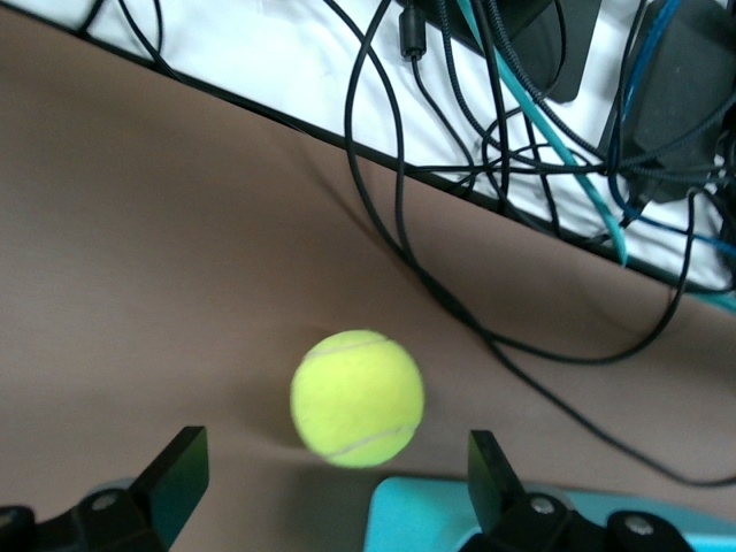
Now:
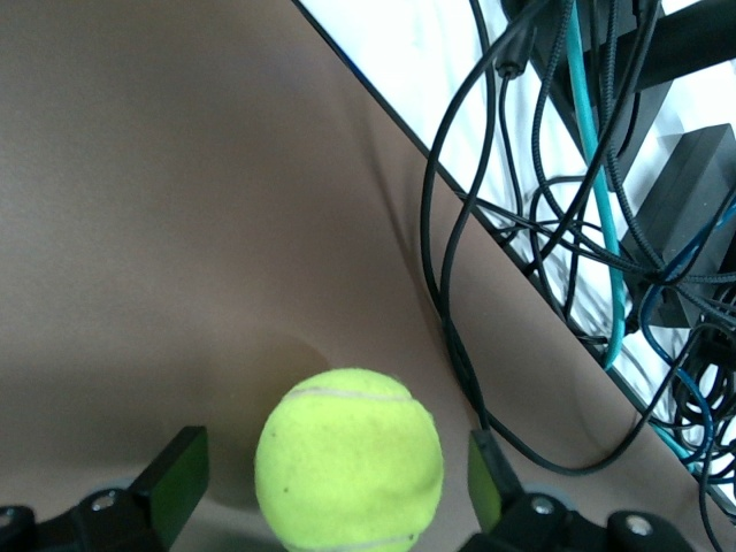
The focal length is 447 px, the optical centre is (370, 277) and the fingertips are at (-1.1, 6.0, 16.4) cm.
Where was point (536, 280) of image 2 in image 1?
[511, 209]
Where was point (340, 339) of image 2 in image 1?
[339, 315]
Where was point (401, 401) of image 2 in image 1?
[369, 344]
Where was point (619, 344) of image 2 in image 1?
[620, 235]
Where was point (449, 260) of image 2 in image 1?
[400, 221]
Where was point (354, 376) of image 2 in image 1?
[337, 337]
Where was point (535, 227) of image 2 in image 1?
[487, 169]
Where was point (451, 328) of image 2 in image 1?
[427, 277]
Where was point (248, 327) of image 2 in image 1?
[261, 326]
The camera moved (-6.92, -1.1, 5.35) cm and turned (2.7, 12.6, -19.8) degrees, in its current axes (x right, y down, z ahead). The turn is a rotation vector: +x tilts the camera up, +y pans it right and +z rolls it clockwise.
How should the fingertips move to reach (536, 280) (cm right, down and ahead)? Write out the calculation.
Match in image 1: (511, 209)
Lens distortion: small
With the camera's turn undone = (511, 209) rotated by (-2.7, -12.6, 19.8) degrees = (420, 265)
Disparity in x = 420 - 536 = -116 px
Pixels from centre = 420 - 370 = 50 px
Depth = (focal length · move right - pixels from centre · move ahead) / disparity = (447 · (-6.92) - 50 · 5.35) / (-116) = (-3093.24 - 267.5) / (-116) = -3360.74 / (-116) = 29.0 cm
Right of the camera = (x - centre x) · depth / focal length = (536 - 370) · 29.0 / 447 = 10.8 cm
Down from the camera = (y - centre y) · depth / focal length = (280 - 277) · 29.0 / 447 = 0.2 cm
From the fingertips = (right, down, depth) - fingertips = (10.8, 0.2, 29.0) - (-1.1, 6.0, 16.4) = (11.9, -5.8, 12.6) cm
Between the fingers? no
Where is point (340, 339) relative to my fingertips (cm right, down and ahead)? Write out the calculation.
Match in image 1: (339, 315)
Lens distortion: small
With the camera's turn undone = (339, 315) rotated by (-2.7, -12.6, 19.8) degrees = (223, 307)
Disparity in x = 223 - 340 = -117 px
Pixels from centre = 223 - 370 = -147 px
Depth = (focal length · move right - pixels from centre · move ahead) / disparity = (447 · (-6.92) - (-147) · 5.35) / (-117) = (-3093.24 - (-786.45)) / (-117) = -2306.79 / (-117) = 19.7 cm
Right of the camera = (x - centre x) · depth / focal length = (340 - 370) · 19.7 / 447 = -1.3 cm
Down from the camera = (y - centre y) · depth / focal length = (339 - 277) · 19.7 / 447 = 2.7 cm
From the fingertips = (right, down, depth) - fingertips = (-1.3, 2.7, 19.7) - (-1.1, 6.0, 16.4) = (-0.2, -3.3, 3.3) cm
Between the fingers? no
